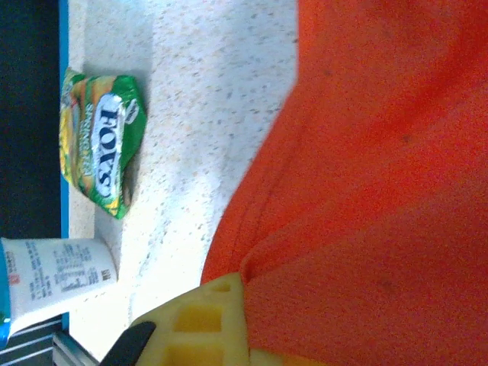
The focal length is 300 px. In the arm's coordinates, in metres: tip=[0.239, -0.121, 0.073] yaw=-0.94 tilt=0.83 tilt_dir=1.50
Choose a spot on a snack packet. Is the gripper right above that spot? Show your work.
Snack packet: at (98, 156)
Where the gripper would land: (338, 255)
Offset right in the image ≈ -0.231 m
Offset up in the image ≈ 0.063 m
Image right, in the arm's axes = (cos(yaw), sin(yaw)) = (cos(-0.94), sin(-0.94)) = (0.590, -0.808)
Image up, in the arm's axes = (-sin(yaw), cos(yaw)) = (0.808, 0.590)
Move = offset right · image right + offset up · image up = -0.231 · (0.590, -0.808) + 0.063 · (0.808, 0.590) = (-0.085, 0.224) m
Target = tip + move = (0.239, -0.121) + (-0.085, 0.224) = (0.154, 0.103) m
Distance to move = √((-0.085)² + 0.224²) = 0.240 m
Lined up (within 0.02 m)? 0.240 ≥ 0.02, so no
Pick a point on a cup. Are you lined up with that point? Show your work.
Cup: at (52, 267)
Where the gripper would land: (338, 255)
Offset right in the image ≈ -0.239 m
Offset up in the image ≈ -0.037 m
Image right, in the arm's axes = (cos(yaw), sin(yaw)) = (cos(-0.94), sin(-0.94)) = (0.590, -0.808)
Image up, in the arm's axes = (-sin(yaw), cos(yaw)) = (0.808, 0.590)
Move = offset right · image right + offset up · image up = -0.239 · (0.590, -0.808) + (-0.037) · (0.808, 0.590) = (-0.171, 0.171) m
Target = tip + move = (0.239, -0.121) + (-0.171, 0.171) = (0.068, 0.050) m
Distance to move = √((-0.171)² + 0.171²) = 0.242 m
Lined up (within 0.02 m)? 0.242 ≥ 0.02, so no
